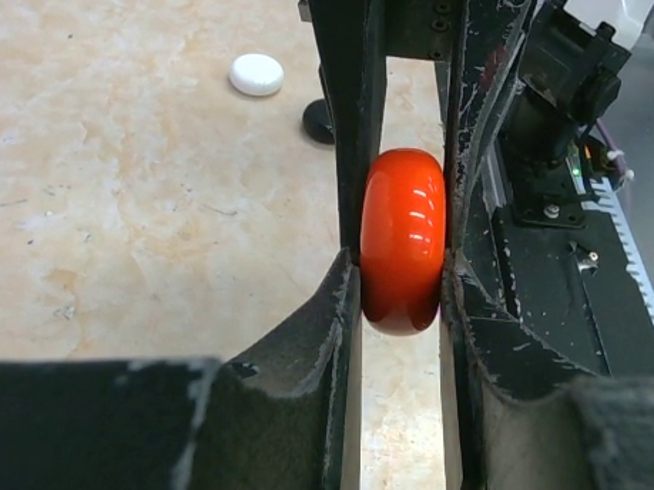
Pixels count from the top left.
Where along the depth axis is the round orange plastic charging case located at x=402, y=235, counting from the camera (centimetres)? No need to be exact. Looks like 13 centimetres.
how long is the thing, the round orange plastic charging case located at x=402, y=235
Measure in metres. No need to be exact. It's about 0.04 metres long.
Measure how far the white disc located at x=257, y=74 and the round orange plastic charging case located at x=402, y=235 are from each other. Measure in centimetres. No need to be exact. My estimate is 42 centimetres.
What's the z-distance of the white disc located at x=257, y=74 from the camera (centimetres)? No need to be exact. Looks like 51 centimetres.
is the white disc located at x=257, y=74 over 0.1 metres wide no
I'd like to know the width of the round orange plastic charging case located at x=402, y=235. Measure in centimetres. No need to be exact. That'd be about 2 centimetres.
